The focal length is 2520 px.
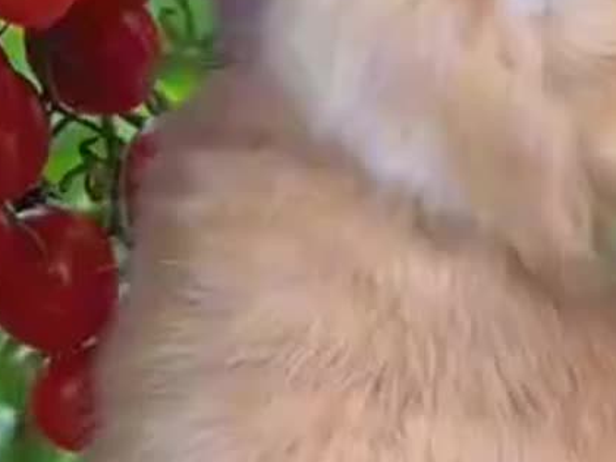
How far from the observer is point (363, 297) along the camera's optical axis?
550 millimetres

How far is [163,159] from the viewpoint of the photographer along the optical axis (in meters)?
0.57

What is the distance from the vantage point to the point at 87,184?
62cm

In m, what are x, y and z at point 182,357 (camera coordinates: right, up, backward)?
(-0.03, -0.03, -0.55)

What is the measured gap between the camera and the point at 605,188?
23.0 inches

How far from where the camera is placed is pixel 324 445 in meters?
0.54

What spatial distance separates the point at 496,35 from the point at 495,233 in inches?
1.8

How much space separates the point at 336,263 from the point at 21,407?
31cm

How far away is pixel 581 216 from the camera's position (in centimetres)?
57

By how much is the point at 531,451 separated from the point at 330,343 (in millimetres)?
52

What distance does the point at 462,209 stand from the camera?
56cm

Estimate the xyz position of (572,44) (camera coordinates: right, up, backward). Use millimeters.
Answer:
(61, 43, -585)

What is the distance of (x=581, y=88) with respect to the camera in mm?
584

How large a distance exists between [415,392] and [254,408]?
0.04 metres

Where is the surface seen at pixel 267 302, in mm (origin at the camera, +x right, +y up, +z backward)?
(-9, -16, -546)

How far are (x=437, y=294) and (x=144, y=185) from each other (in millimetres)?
73

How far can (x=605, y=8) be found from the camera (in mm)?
591

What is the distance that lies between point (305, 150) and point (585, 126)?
0.07m
